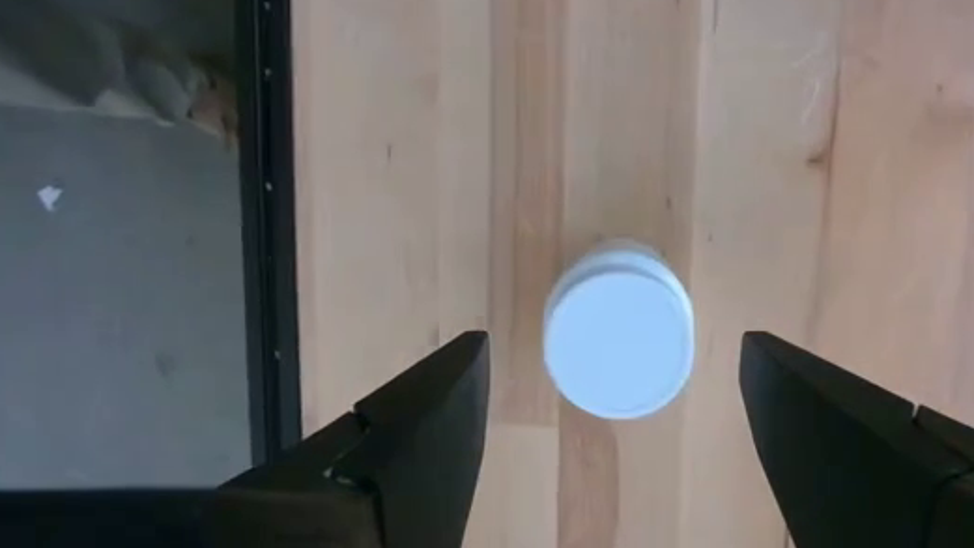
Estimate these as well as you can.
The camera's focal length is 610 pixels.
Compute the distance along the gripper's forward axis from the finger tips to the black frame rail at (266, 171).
approx. 11.9 cm
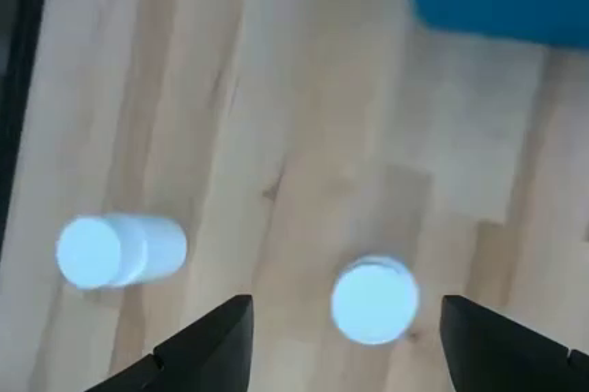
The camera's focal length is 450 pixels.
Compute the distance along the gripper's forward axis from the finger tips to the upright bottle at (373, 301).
approx. 7.7 cm
